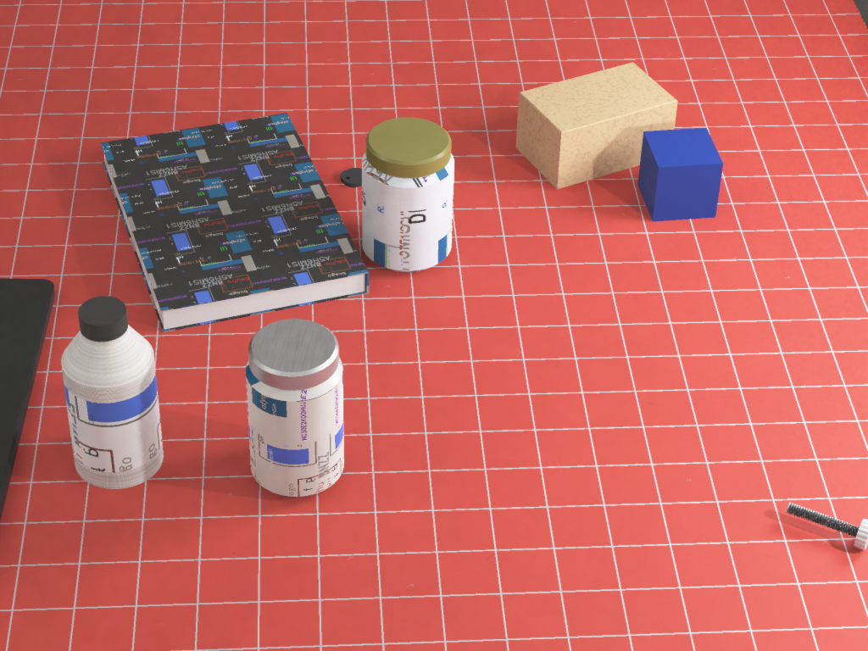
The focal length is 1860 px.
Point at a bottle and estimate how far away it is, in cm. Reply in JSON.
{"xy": [112, 398], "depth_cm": 117.0}
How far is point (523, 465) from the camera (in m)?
1.245
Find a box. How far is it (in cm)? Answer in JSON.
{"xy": [591, 123], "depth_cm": 147.5}
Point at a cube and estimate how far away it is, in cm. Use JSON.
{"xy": [680, 174], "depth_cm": 144.1}
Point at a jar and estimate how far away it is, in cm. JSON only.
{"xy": [295, 408], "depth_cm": 116.1}
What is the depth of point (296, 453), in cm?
118.4
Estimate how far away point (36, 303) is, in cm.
135.0
